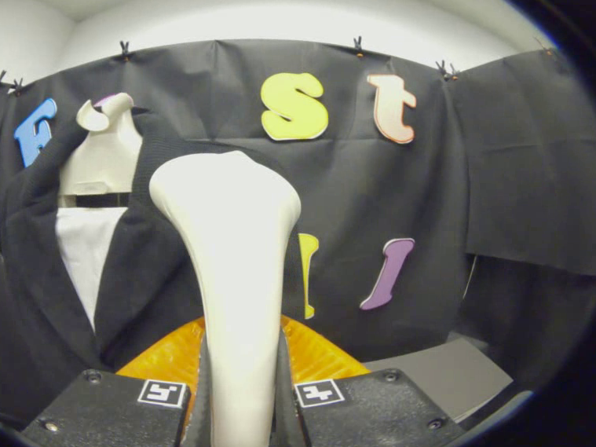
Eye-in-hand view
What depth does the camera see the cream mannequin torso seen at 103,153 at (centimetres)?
20.8 cm
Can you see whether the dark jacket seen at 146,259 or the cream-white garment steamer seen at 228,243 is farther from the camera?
the dark jacket
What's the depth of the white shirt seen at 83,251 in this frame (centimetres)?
19.4 cm
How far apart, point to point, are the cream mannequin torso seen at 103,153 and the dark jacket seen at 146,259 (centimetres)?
14.5 cm
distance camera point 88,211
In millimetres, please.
198 mm
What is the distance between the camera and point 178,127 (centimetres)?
61.1 cm
